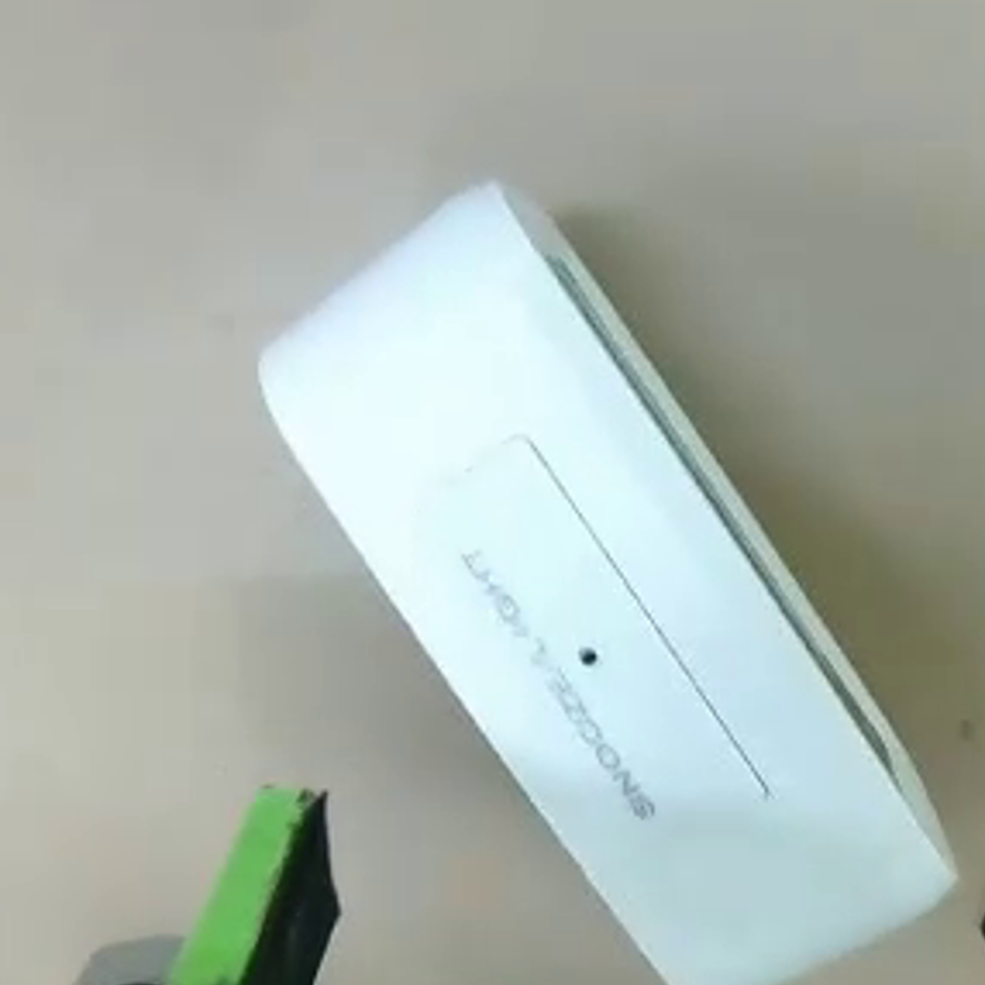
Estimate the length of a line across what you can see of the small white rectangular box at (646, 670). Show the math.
True size ~ 13.0 cm
Edges: (373, 265), (839, 956)
Apparent size = sqrt((839 - 373)**2 + (956 - 265)**2) = 833 px
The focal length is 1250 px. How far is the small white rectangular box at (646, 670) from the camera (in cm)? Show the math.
Depth = focal length * true size / apparent size = 1250 * 13.0 / 833 = 19.5 cm
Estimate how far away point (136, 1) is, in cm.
24.5
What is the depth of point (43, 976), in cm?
26.4
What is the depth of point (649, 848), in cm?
18.2
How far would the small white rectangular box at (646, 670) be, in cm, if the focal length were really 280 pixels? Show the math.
Depth = focal length * true size / apparent size = 280 * 13.0 / 833 = 4.4 cm
